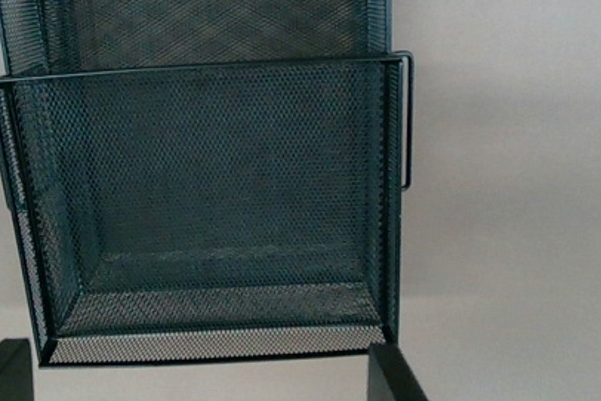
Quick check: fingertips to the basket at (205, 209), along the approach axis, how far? 350 mm forward.
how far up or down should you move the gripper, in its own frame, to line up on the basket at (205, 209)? Shift 35 mm down.
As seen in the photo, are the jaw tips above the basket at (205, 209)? No.
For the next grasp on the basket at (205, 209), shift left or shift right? Confirmed: left.
